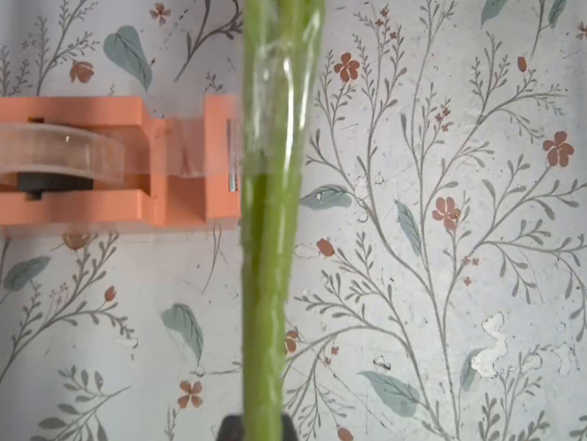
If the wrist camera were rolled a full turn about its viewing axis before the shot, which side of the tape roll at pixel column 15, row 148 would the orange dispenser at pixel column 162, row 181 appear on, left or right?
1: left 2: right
2
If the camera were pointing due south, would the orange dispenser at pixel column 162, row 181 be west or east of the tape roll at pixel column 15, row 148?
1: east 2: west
2
